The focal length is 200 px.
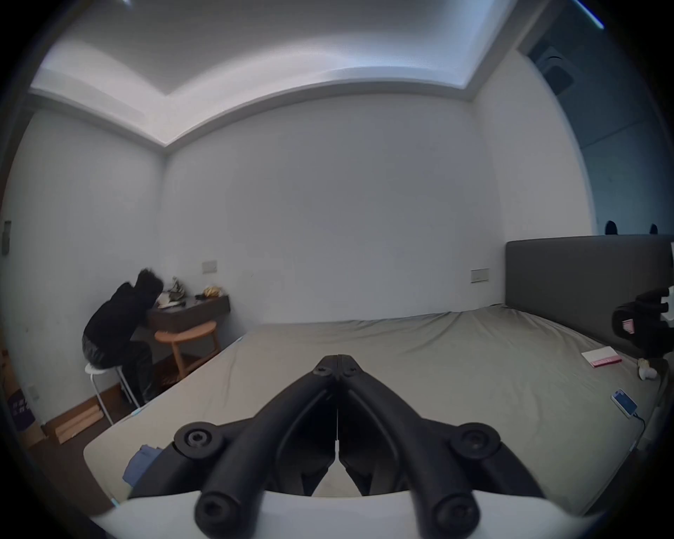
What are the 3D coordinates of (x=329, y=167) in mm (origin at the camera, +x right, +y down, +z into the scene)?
(-61, -759, 1349)

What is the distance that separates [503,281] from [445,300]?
57.4 cm

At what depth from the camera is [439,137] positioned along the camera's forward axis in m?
1.240

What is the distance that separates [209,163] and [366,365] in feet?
6.725

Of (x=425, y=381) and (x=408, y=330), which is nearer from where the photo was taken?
(x=425, y=381)

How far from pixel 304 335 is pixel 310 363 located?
357 mm

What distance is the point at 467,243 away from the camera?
4.219ft

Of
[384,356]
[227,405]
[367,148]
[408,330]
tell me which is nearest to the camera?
[227,405]

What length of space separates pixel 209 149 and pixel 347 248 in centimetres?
165.8

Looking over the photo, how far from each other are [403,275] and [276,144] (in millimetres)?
1432

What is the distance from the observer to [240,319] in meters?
1.513

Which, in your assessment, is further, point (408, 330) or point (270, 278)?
point (270, 278)

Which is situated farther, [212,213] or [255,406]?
[212,213]

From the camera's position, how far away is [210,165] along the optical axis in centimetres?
144.5

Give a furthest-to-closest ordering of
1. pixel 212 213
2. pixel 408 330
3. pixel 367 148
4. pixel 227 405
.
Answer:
pixel 212 213
pixel 367 148
pixel 408 330
pixel 227 405

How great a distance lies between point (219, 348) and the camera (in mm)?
1213

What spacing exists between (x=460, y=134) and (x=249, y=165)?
1.790 m

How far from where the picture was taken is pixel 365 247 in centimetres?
136.8

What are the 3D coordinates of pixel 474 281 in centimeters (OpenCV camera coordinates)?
(105.4, 9.0, 129.7)

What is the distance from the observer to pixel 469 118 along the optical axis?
3.872 ft

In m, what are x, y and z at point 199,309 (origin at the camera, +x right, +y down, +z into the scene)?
(-0.957, 0.274, 1.153)

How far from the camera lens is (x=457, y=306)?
132.4 centimetres

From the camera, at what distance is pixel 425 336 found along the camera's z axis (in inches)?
39.59
